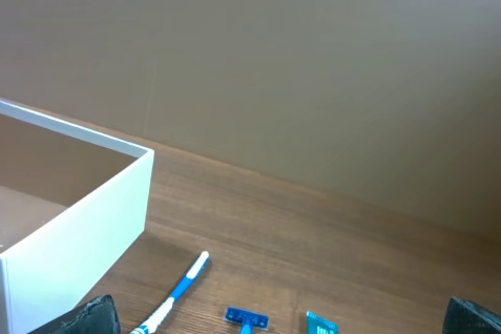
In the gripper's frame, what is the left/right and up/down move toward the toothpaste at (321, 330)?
Right 30 mm, down 188 mm.
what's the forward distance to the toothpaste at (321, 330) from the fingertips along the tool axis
169 mm.
